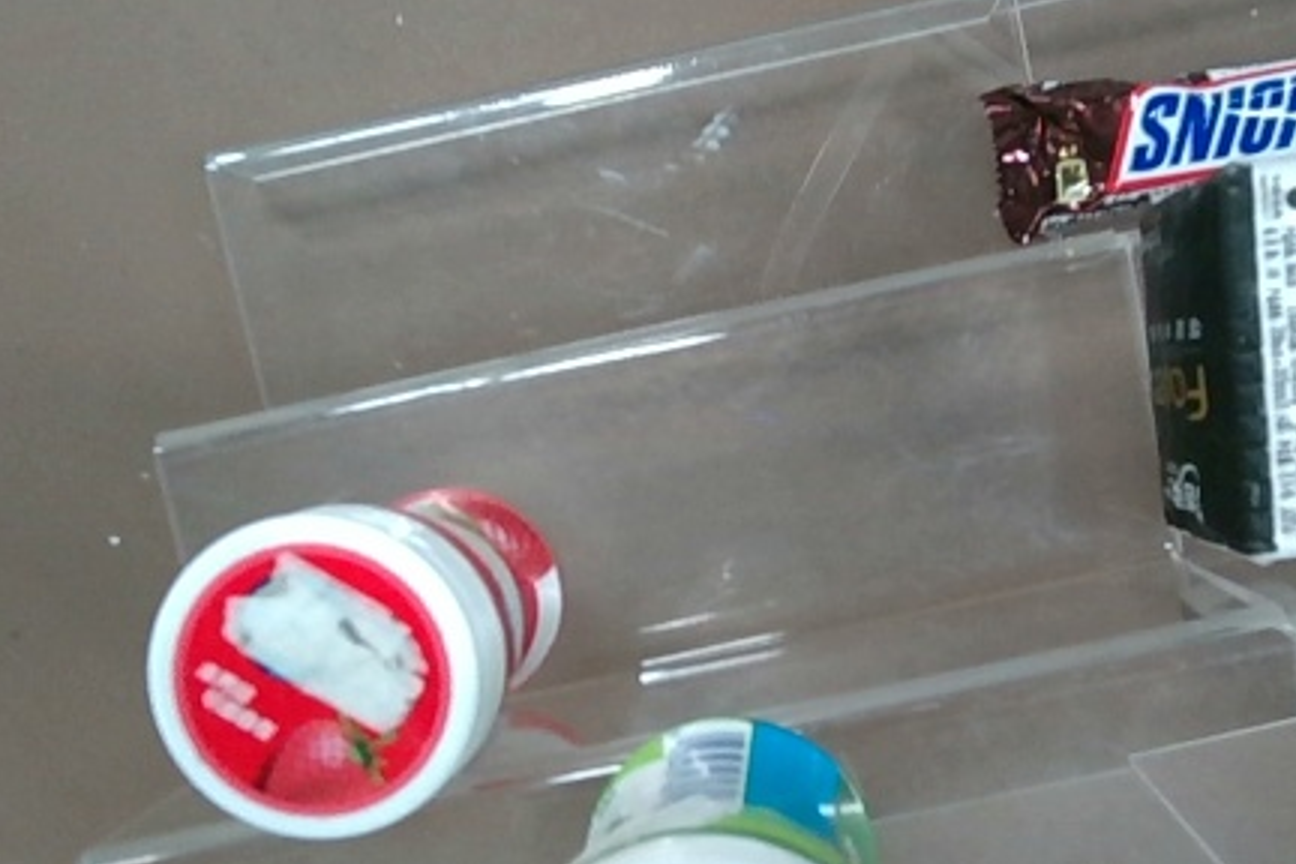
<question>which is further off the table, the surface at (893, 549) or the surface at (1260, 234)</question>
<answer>The surface at (1260, 234).</answer>
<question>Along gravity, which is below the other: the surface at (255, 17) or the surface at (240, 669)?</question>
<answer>The surface at (255, 17).</answer>
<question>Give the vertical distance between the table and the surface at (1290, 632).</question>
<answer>About 0.147 m.</answer>
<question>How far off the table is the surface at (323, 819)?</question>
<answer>About 0.171 m.</answer>
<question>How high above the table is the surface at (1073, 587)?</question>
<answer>About 0.062 m.</answer>
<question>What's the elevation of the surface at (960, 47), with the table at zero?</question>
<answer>About 0.000 m.</answer>
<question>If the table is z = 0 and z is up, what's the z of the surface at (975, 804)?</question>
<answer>About 0.144 m.</answer>
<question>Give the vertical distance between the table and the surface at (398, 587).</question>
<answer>About 0.171 m.</answer>
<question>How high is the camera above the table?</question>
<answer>About 0.358 m.</answer>
